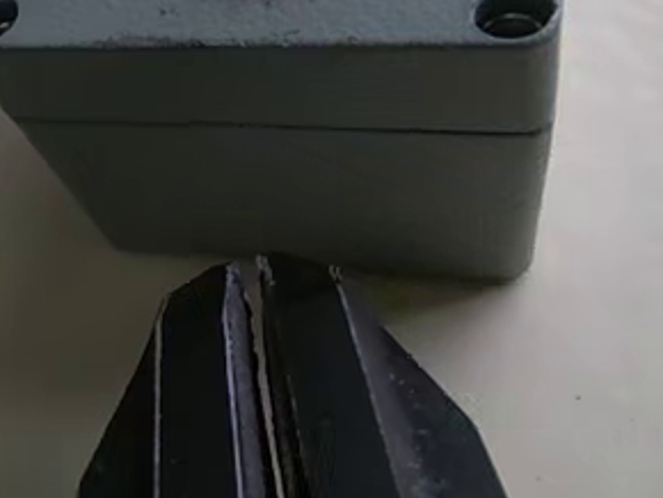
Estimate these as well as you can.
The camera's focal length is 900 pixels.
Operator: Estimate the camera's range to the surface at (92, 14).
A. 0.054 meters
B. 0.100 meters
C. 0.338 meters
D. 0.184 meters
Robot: B.
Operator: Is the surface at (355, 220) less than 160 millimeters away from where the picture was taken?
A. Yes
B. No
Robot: A.
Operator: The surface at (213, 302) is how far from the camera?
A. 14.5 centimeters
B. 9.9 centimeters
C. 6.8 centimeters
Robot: B.
